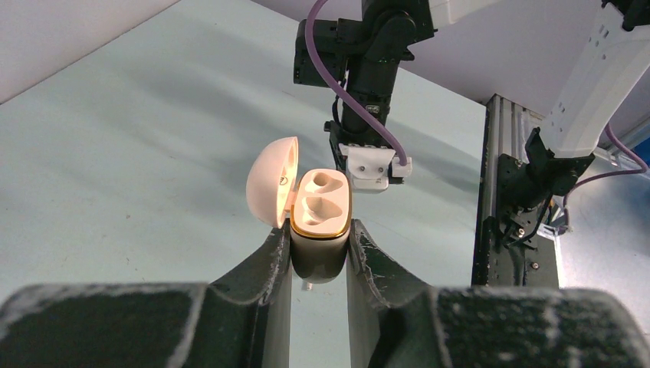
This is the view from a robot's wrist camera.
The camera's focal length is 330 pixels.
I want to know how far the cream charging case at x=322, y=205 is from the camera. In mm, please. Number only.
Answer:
127
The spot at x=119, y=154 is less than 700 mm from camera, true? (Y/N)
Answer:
Y
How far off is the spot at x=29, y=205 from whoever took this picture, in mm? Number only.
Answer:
387
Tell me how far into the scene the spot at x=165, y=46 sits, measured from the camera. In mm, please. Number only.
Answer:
606
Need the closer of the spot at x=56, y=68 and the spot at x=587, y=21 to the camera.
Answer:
spot at x=56, y=68
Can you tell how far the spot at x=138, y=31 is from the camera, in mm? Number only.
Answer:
611
